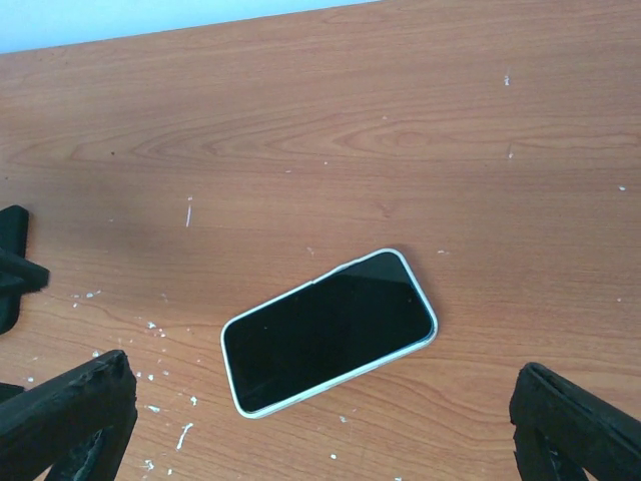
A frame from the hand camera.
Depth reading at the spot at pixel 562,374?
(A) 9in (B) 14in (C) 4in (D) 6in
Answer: A
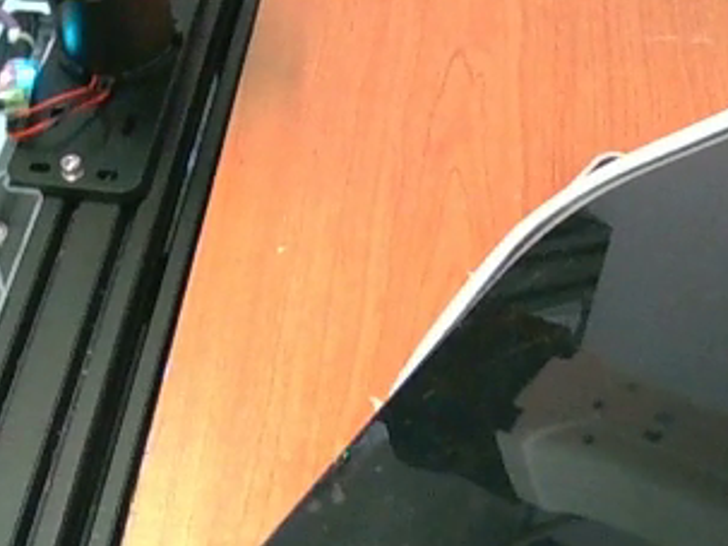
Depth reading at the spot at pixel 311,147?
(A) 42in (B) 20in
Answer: B
